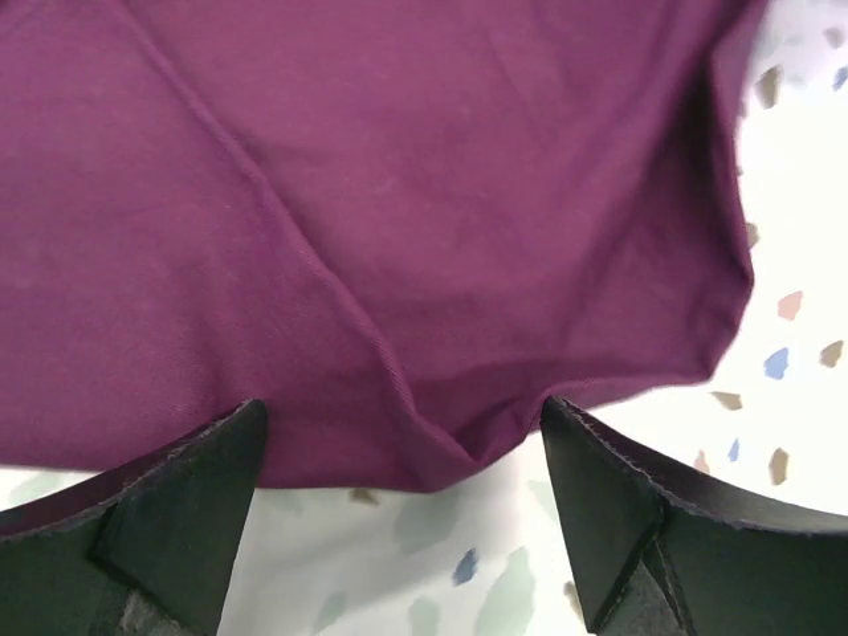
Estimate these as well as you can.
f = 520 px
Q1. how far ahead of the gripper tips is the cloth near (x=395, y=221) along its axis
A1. The cloth near (x=395, y=221) is 0.054 m ahead.

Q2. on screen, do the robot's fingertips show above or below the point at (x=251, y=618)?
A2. In the photo, the robot's fingertips are above the point at (x=251, y=618).

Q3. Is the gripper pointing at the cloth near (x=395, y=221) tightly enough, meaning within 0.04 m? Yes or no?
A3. yes

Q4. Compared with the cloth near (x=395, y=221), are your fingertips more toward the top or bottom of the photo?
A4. The fingertips are closer to the bottom edge than the cloth near (x=395, y=221).

